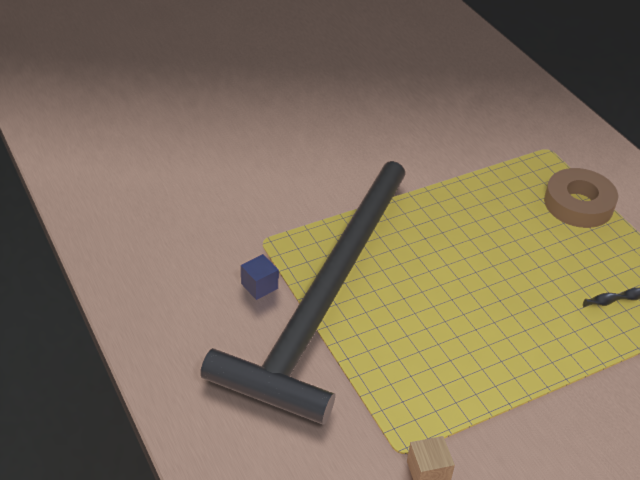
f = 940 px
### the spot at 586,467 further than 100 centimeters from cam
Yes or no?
no

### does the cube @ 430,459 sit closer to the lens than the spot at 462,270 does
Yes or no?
yes

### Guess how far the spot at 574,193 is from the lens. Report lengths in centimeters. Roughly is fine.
97 centimeters

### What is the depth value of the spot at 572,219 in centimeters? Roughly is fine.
93 centimeters

